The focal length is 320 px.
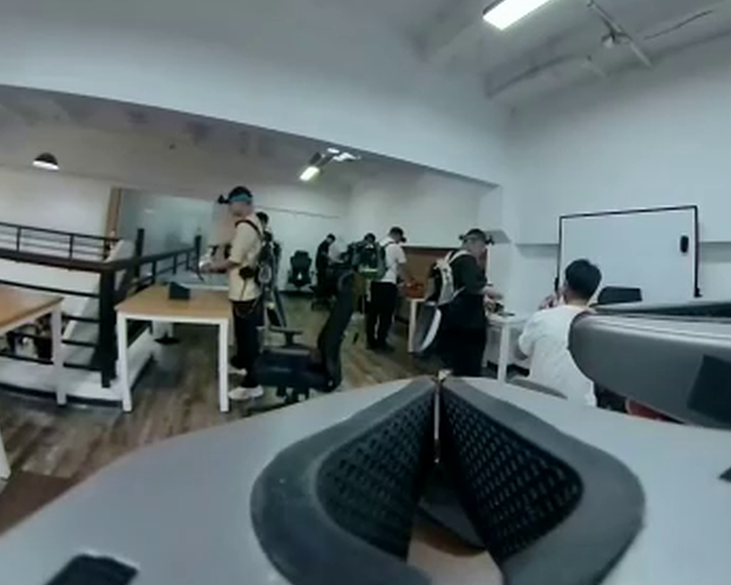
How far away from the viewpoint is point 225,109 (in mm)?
2103

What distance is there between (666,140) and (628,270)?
1.120 m

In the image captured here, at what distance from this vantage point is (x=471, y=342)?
2.817m

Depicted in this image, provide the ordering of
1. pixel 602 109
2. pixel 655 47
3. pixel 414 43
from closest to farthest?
pixel 655 47
pixel 602 109
pixel 414 43

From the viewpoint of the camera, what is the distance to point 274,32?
2082 mm

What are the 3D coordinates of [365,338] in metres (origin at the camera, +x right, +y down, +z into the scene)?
(-0.007, 0.660, 4.731)

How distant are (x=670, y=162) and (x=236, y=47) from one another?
11.765 ft

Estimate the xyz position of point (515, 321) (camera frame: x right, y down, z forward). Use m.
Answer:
(1.315, 0.296, 2.662)

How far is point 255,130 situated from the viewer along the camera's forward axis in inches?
90.08

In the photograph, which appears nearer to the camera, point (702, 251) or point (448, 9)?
point (702, 251)

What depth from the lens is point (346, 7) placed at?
7.183ft

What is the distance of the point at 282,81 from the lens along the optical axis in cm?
221.0

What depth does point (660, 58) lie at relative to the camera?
1.445 metres

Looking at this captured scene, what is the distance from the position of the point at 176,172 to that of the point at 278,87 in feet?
12.562

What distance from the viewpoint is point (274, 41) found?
82.73 inches

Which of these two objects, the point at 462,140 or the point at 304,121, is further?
the point at 462,140

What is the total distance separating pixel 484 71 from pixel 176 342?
4.175m

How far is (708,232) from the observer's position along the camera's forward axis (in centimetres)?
144.9

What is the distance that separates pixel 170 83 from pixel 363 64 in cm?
160.6

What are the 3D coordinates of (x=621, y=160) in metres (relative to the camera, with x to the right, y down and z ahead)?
(2.160, -1.053, 1.983)

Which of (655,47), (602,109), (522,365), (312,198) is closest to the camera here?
(655,47)

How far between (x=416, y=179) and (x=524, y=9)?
3714 mm

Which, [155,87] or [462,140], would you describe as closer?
[155,87]
